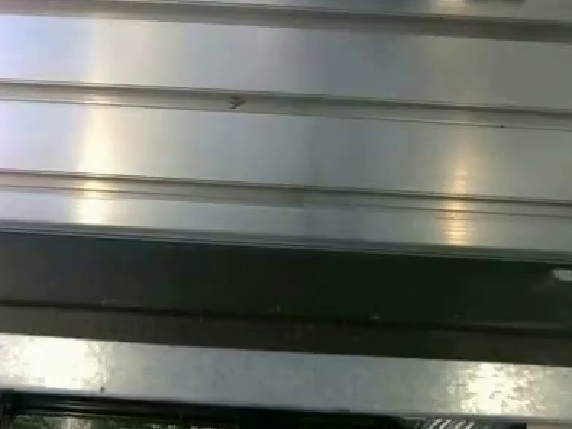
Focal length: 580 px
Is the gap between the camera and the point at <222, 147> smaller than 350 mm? yes
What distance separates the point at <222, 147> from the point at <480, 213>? approximately 114 mm
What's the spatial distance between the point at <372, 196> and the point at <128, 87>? approximately 117 mm
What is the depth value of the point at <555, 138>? approximately 259 mm
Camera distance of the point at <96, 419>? approximately 206 mm
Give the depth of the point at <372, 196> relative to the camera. approximately 251 mm
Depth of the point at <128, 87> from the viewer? approximately 247 mm
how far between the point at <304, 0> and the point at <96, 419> approximately 194 mm
